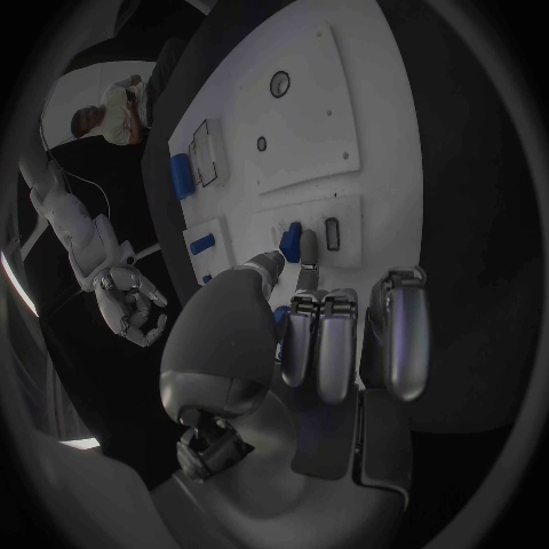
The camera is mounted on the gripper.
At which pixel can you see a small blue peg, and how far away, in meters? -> (x=292, y=240), 0.139 metres
